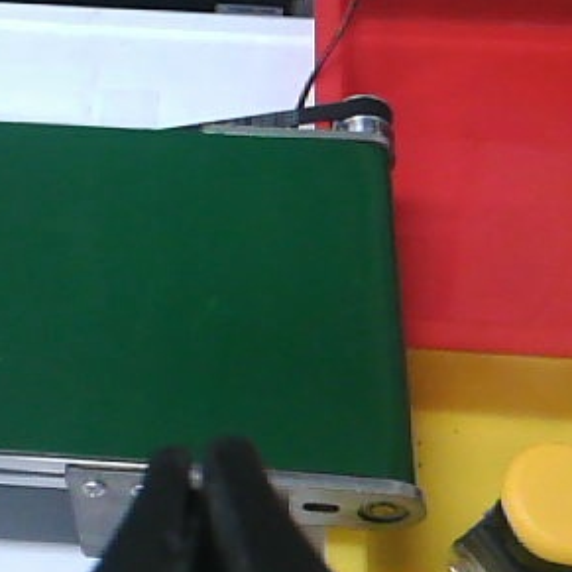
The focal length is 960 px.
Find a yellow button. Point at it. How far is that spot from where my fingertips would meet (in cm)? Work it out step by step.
Where the fingertips would meet: pixel (210, 519), depth ~ 11.7 cm
Yellow button: pixel (567, 504), depth ~ 29.1 cm
Forward = object depth - fingertip depth = 29.1 - 11.7 = 17.4 cm
Right of the fingertips ~ 10.8 cm
Down from the fingertips ~ 4.2 cm
Distance = sqrt(forward**2 + right**2 + down**2) = sqrt(17.4**2 + 10.8**2 + 4.2**2) = 20.9 cm
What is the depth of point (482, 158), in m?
0.485
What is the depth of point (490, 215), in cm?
46.2
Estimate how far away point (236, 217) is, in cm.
37.2
